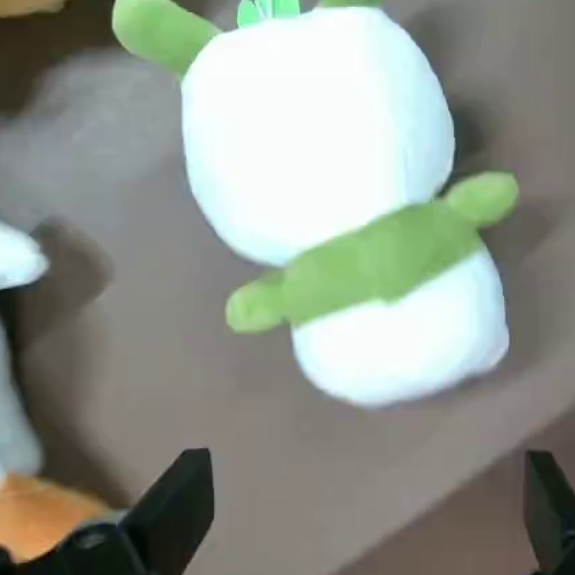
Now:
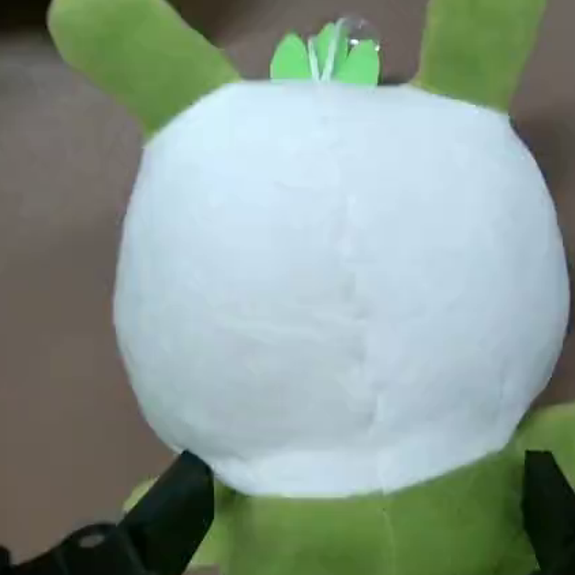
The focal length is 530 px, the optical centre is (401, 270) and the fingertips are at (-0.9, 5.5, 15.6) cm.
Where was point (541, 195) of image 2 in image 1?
[412, 50]
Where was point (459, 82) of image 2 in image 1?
out of view
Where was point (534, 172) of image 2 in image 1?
[404, 37]
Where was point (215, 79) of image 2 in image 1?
[212, 34]
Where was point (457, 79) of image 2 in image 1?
out of view
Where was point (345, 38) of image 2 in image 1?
out of view
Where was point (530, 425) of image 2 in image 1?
[447, 194]
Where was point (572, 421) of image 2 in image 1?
[471, 185]
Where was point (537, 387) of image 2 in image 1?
[442, 168]
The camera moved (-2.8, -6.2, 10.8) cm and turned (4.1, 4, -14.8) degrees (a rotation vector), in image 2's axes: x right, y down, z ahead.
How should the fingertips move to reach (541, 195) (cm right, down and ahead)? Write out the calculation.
Same point in image 1: (412, 50)
Lens distortion: small
With the camera's turn undone = (412, 50) rotated by (-4.1, -4, 14.8) degrees = (425, 98)
Shift in x = 425 - 541 = -116 px
Pixels from centre = 425 - 401 = 24 px
Depth = (focal length · move right - pixels from centre · move ahead) / shift = (530 · (-2.8) - 24 · 10.8) / (-116) = (-1484 - 259.2) / (-116) = -1743.2 / (-116) = 15.0 cm
Right of the camera = (x - centre x) · depth / focal length = (541 - 401) · 15.0 / 530 = 4.0 cm
Down from the camera = (y - centre y) · depth / focal length = (195 - 270) · 15.0 / 530 = -2.1 cm
Offset = (right, down, depth) - fingertips = (4.0, -2.1, 15.0) - (-0.9, 5.5, 15.6) = (4.9, -7.6, -0.6) cm
Between the fingers? no
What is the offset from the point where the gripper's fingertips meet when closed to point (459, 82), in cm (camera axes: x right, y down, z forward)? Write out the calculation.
Same point in image 1: out of view, so can't triangulate
Depth by eye ≈ 14.1 cm
Right of the camera = (x - centre x) · depth / focal length = (459 - 401) · 14.1 / 530 = 1.5 cm
Down from the camera = (y - centre y) · depth / focal length = (82 - 270) · 14.1 / 530 = -5.0 cm
Offset = (right, down, depth) - fingertips = (1.5, -5.0, 14.1) - (-0.9, 5.5, 15.6) = (2.4, -10.5, -1.5) cm
Between the fingers? no
